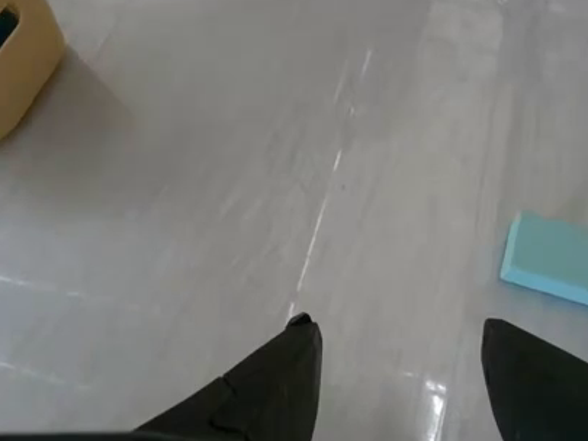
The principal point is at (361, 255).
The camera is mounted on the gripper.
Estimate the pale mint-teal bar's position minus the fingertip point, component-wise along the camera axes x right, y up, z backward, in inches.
[3.1, 0.7, -3.5]
